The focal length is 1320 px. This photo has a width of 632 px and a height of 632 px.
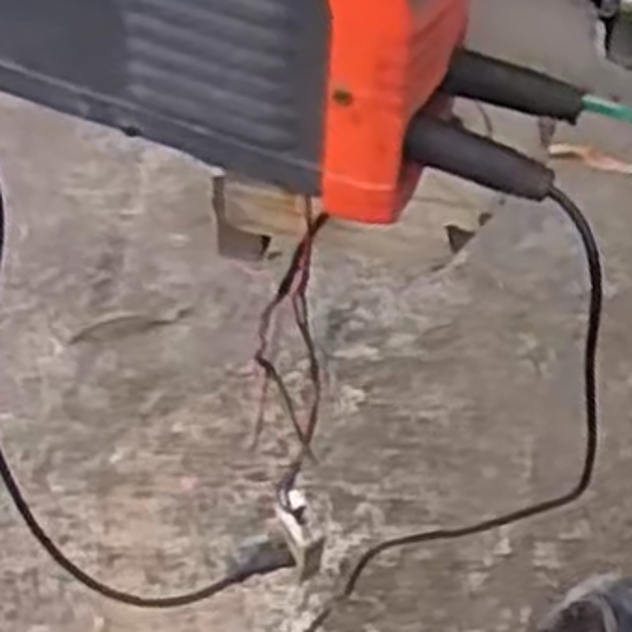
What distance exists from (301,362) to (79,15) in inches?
57.01

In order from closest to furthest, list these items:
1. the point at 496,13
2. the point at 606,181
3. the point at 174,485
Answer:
the point at 496,13, the point at 174,485, the point at 606,181

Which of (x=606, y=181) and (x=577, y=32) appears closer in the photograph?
(x=577, y=32)

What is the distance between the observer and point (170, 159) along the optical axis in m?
2.442

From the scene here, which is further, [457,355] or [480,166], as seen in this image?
[457,355]

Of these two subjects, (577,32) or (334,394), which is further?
(334,394)

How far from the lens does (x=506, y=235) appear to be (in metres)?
2.094

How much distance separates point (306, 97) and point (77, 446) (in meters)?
1.531

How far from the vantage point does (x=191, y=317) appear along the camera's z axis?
2136 mm

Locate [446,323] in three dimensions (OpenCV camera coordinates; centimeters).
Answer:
(19.9, 1.1, 200.7)

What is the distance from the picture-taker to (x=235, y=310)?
2.149m

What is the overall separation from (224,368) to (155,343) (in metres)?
0.138

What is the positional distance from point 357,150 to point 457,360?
4.661 ft

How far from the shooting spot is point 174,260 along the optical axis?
2256 millimetres

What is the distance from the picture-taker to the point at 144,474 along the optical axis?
1924mm

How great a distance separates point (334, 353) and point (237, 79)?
59.18 inches

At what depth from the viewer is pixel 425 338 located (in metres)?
1.996

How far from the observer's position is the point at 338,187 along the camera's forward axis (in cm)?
56.6

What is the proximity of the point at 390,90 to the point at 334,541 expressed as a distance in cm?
134.9

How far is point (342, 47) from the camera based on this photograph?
0.510m

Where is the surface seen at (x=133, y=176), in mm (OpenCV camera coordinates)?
(-333, -257, 2453)

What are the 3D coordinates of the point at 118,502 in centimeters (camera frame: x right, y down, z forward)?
(-27.5, 26.0, 188.7)

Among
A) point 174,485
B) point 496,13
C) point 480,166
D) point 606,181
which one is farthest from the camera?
point 606,181
